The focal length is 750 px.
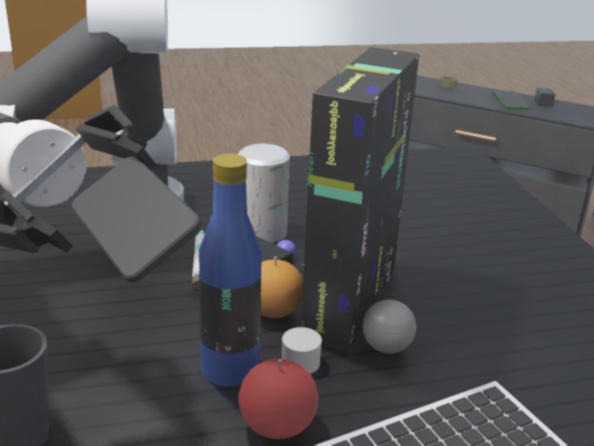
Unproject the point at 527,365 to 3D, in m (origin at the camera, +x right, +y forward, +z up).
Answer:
(0.246, 0.794, -0.152)

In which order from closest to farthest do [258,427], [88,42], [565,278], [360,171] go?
[258,427], [360,171], [88,42], [565,278]

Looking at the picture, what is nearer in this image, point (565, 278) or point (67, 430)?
point (67, 430)

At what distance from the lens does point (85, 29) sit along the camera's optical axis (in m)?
0.821

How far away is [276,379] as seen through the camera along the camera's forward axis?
65.9 cm

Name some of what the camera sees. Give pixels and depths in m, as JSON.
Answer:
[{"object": "bottle", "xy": [230, 280], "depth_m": 0.688}, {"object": "phone", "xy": [135, 218], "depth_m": 0.584}, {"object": "cup", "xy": [12, 389], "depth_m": 0.612}, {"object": "box", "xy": [355, 190], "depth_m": 0.715}]

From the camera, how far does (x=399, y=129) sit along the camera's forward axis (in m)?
0.811

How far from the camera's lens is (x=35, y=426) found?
2.126ft

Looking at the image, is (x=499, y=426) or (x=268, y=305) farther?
(x=268, y=305)

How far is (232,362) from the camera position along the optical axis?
28.86 inches

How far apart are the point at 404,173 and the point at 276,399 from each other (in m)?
0.351

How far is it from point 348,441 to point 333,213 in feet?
0.706

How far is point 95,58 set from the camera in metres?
0.825

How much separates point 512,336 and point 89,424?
1.511ft

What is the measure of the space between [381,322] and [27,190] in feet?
1.212

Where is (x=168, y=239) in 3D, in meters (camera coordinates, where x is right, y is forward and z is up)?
(-0.094, 0.547, -0.012)

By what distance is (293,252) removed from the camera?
95.5 cm

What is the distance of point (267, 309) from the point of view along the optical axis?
82.4 cm
